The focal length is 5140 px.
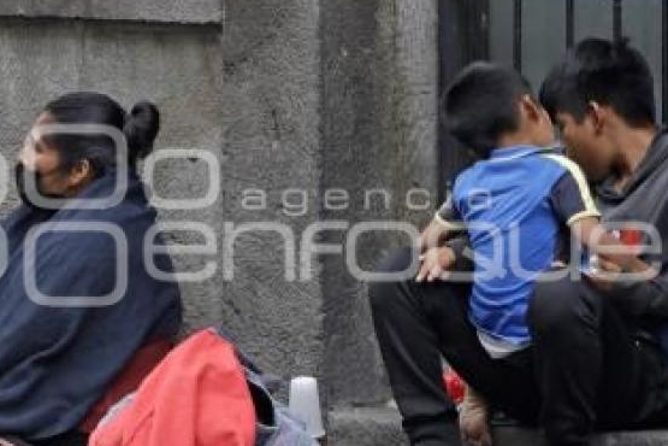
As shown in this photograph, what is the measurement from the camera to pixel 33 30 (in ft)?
50.7

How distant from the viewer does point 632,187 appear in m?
13.3

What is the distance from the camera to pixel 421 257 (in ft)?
43.6

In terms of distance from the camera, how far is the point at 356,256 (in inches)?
580

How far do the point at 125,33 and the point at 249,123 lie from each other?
69 centimetres

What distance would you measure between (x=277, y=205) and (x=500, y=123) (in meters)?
1.68

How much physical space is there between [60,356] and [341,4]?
1.34m

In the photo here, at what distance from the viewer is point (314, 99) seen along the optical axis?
570 inches

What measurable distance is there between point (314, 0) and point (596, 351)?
2.20 metres

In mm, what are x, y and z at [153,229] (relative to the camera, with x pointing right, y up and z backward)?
(-505, -19, -14354)

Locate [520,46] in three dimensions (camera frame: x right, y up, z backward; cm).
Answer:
(53, 50, -1466)

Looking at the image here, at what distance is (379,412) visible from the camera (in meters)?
14.7

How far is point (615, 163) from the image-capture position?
1342cm

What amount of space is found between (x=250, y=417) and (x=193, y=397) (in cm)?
19

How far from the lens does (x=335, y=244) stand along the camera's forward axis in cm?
1464

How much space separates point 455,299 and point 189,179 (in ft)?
6.74

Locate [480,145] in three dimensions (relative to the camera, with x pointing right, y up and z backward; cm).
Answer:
(38, 20, -1321)

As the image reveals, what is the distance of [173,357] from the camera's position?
13583 mm
